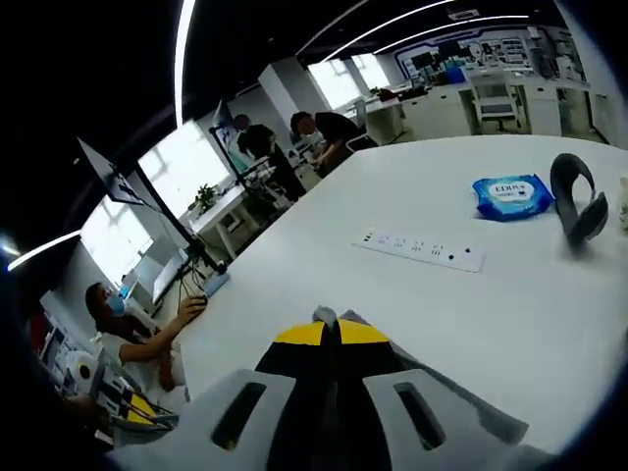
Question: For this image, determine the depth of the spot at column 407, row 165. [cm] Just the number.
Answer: 65

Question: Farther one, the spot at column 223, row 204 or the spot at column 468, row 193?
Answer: spot at column 223, row 204

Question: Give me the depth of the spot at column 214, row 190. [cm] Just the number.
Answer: 282

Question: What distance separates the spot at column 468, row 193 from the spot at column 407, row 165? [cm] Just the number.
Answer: 30

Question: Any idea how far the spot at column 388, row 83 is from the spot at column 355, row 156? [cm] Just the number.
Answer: 614

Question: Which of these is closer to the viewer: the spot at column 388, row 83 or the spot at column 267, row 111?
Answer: spot at column 267, row 111

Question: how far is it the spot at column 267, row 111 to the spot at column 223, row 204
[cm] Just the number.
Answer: 309

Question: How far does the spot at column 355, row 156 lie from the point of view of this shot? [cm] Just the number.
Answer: 101

